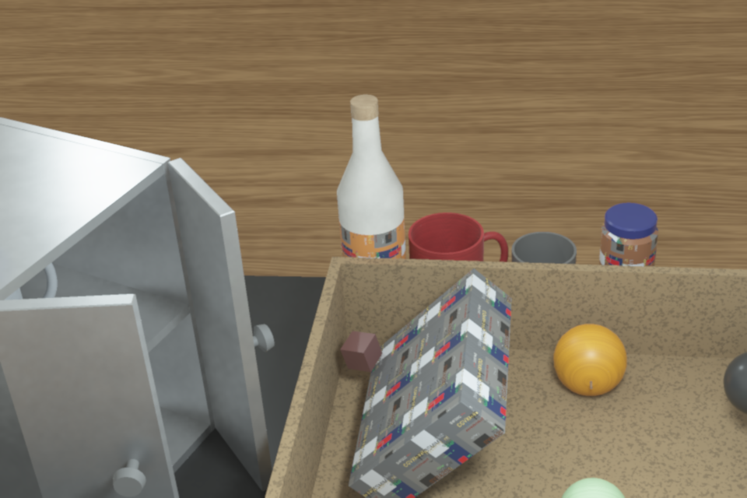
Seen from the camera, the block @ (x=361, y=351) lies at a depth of 1.24 m.
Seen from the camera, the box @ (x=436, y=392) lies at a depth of 1.09 m.
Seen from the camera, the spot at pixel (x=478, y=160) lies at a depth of 3.19 m.
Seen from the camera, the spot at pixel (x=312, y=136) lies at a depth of 3.35 m.
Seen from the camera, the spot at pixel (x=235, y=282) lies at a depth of 1.03 m.
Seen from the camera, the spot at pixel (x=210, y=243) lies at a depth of 1.04 m.
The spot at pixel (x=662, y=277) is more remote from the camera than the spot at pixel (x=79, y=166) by 0.19 m.
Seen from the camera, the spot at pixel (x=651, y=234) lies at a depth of 1.34 m.
